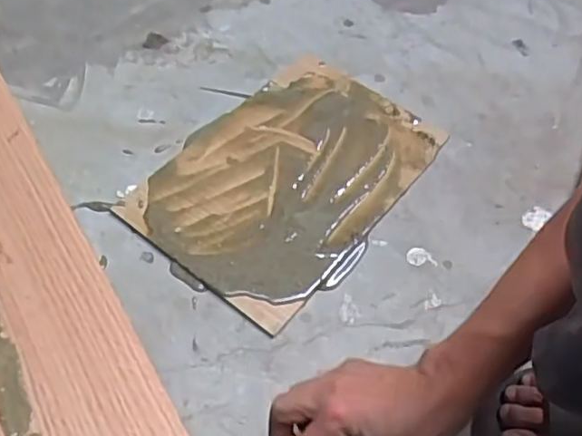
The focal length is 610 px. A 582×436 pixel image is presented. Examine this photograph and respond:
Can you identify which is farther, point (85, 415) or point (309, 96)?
point (309, 96)

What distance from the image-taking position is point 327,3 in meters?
0.90

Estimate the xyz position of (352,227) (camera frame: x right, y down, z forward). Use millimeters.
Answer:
(66, 11, 658)

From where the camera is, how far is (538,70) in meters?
0.85

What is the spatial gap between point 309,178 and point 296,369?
22.7cm

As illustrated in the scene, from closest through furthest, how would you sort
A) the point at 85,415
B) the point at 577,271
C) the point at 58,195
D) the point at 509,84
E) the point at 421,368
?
the point at 577,271, the point at 421,368, the point at 85,415, the point at 58,195, the point at 509,84

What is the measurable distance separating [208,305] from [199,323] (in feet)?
0.07

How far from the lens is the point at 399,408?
0.41 meters

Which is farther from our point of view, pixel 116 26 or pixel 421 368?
pixel 116 26

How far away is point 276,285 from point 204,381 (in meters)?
0.12

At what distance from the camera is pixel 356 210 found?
67.0 centimetres

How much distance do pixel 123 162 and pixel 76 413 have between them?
0.31 m

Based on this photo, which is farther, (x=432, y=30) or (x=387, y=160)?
(x=432, y=30)

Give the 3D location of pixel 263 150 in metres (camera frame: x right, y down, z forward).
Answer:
(-0.032, -0.078, 0.707)

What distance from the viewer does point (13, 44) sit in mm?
799

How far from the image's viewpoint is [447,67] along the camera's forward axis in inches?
32.67

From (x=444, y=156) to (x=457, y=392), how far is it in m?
0.38

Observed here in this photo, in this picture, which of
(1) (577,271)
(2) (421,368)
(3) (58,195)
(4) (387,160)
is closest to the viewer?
(1) (577,271)

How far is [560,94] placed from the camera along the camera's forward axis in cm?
82.3

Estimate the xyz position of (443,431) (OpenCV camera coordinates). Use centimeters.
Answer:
(10.1, 14.1, 40.4)

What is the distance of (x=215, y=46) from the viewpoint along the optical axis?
2.700 ft

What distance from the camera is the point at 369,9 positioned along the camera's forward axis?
896mm

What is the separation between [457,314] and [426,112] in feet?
0.92
